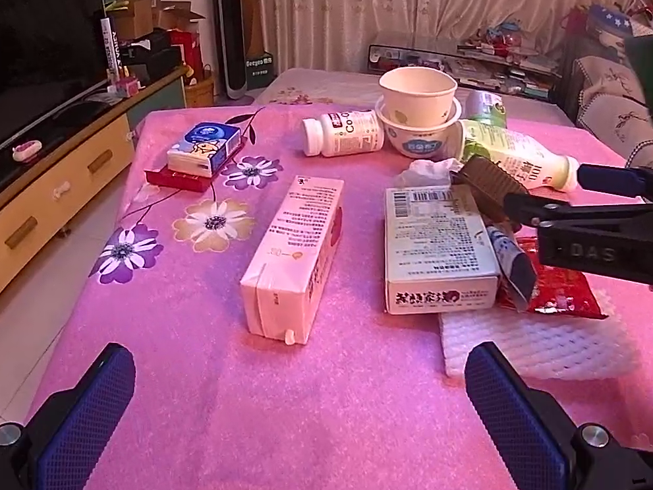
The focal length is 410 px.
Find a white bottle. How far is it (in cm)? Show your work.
Pixel: (332, 135)
Opposite edges: (343, 112), (345, 154)
Apparent size = sqrt((345 - 343)^2 + (154 - 112)^2) = 42 px
Physical size ≈ 4.6 cm
Depth = focal length * physical size / apparent size = 410 * 4.6 / 42 = 44.9 cm
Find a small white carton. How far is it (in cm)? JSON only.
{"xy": [442, 266], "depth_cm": 24.8}
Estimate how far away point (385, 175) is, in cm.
41.0
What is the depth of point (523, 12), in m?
2.176
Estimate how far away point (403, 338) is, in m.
0.257
